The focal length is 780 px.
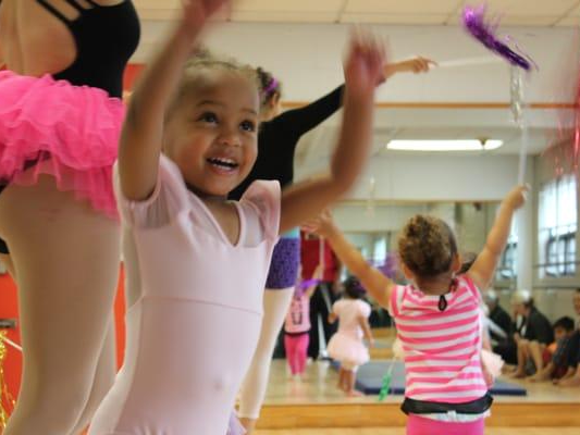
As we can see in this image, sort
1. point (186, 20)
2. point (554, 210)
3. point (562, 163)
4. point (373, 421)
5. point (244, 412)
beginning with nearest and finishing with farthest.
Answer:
point (186, 20), point (562, 163), point (244, 412), point (373, 421), point (554, 210)

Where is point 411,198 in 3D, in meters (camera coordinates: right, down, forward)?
(0.84, -0.13, 5.43)

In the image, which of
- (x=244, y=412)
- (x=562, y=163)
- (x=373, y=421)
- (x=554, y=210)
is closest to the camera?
(x=562, y=163)

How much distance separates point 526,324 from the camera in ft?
19.7

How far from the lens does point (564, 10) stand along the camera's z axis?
4474 millimetres

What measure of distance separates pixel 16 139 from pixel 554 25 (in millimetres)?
4130

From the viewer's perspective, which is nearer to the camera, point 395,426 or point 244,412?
point 244,412

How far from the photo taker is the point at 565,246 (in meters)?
5.78

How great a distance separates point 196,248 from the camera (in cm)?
100

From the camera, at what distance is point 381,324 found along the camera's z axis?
5244 millimetres

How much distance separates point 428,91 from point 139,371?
4136mm

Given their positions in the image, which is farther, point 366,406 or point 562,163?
point 366,406

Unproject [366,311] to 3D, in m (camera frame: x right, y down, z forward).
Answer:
(0.50, 0.62, 5.18)

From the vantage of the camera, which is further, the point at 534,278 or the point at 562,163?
the point at 534,278

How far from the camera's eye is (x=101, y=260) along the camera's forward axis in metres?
1.15

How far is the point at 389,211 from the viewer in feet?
17.5

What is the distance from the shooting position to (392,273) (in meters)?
5.19

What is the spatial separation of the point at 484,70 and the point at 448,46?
316 mm

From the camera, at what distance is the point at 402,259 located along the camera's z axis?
2.14 meters

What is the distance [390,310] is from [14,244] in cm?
118

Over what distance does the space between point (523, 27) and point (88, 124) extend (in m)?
4.11

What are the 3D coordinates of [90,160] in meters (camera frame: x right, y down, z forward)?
(-0.30, -0.09, 1.19)

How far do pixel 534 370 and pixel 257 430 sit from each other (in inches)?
86.8
